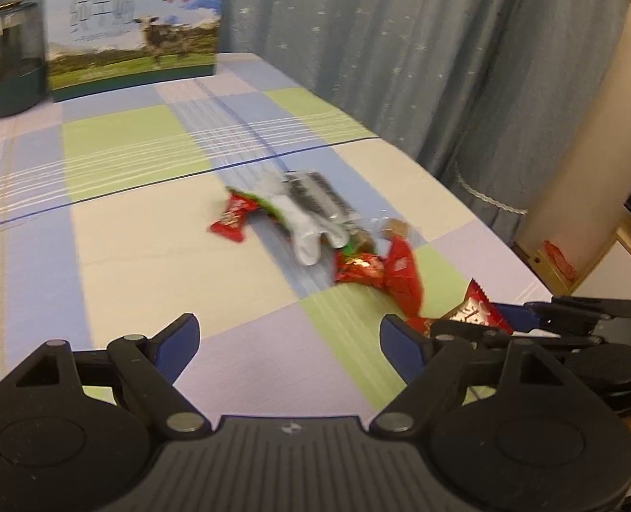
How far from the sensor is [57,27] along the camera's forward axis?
1.044ft

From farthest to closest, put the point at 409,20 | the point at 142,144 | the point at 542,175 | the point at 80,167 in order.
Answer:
the point at 542,175, the point at 409,20, the point at 142,144, the point at 80,167

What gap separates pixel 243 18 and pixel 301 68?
0.744ft

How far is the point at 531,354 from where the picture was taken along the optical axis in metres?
0.084

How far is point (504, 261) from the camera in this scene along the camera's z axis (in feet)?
1.123

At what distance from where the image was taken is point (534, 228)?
1.411 m

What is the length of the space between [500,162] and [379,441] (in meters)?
1.315

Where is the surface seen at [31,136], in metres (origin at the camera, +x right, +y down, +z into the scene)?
(-0.352, -0.144, 0.323)

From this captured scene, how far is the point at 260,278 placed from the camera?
10.51 inches

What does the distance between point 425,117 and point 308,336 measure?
1.098 meters

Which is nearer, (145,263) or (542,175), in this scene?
(145,263)

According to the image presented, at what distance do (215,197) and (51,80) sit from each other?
1.145 feet

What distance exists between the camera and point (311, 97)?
52.0cm

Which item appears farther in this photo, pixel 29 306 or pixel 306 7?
pixel 306 7

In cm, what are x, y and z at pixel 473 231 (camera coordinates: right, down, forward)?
(17.2, -2.5, 36.5)

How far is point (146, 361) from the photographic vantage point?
0.265ft

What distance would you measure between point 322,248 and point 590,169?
4.713ft

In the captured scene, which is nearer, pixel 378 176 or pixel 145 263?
pixel 145 263

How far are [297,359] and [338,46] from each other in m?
0.956

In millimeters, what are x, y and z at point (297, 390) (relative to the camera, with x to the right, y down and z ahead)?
(-11, 84, 211)

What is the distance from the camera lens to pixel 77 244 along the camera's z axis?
0.244 meters

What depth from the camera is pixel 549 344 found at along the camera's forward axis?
148 mm

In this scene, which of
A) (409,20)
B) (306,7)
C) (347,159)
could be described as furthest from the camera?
(409,20)
